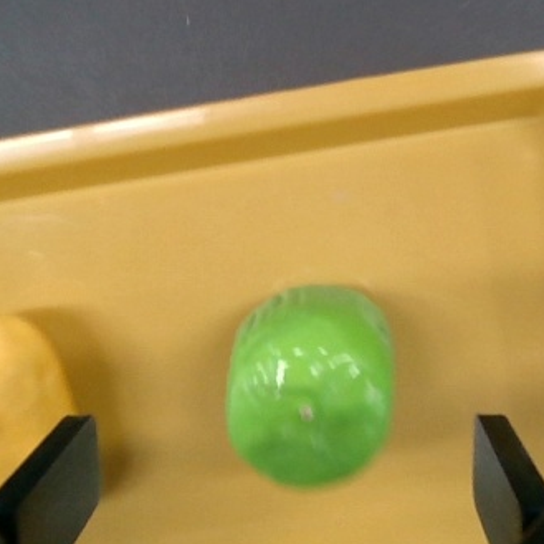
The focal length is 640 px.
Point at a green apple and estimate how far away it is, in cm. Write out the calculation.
Location: (311, 384)
Endpoints: (227, 386), (394, 386)
Apparent size = 394 - 227 = 167 px
True size ≈ 5.8 cm
Depth = focal length × true size / apparent size = 640 × 5.8 / 167 = 22.2 cm
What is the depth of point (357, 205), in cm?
29.4
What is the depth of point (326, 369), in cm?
21.3
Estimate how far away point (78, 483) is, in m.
0.139
